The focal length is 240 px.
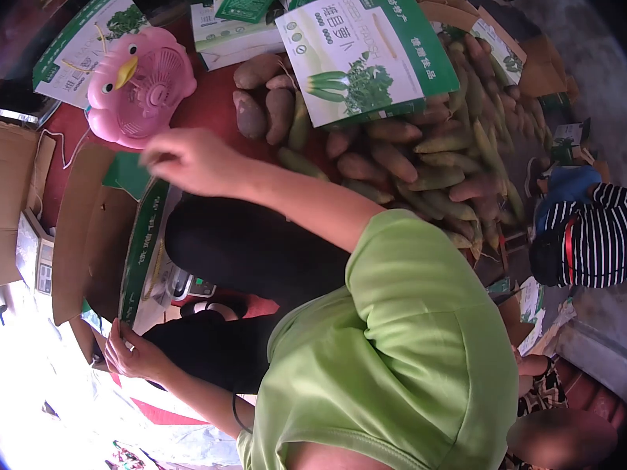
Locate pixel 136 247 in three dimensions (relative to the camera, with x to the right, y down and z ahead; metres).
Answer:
(-0.245, 0.018, 0.268)

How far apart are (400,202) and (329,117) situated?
1.244 feet

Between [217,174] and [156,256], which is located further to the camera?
[156,256]

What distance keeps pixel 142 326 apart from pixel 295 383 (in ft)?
1.133

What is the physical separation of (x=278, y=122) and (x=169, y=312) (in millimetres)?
725

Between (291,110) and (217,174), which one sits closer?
(217,174)

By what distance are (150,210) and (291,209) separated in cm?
20.2

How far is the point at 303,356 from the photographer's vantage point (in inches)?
9.11

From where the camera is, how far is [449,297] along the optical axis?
0.517 feet

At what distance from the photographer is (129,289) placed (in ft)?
0.897

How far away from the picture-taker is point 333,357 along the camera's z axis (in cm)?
20.2

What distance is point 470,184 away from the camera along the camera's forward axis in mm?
565

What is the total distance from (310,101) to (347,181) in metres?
0.271

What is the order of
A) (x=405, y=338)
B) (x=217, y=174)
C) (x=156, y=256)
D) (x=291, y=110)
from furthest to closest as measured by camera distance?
(x=291, y=110)
(x=156, y=256)
(x=217, y=174)
(x=405, y=338)

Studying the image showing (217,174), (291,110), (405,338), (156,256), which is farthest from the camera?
(291,110)

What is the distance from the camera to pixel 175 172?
0.217 m

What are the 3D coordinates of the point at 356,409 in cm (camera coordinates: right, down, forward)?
(3.4, 13.4, 14.7)

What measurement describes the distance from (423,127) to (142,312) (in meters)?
0.837

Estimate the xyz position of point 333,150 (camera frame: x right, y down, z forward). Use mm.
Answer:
(59, -242, 658)

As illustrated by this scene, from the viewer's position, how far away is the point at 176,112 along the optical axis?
0.597 m

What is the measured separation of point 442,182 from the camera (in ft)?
1.941

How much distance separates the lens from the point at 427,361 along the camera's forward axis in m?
0.132
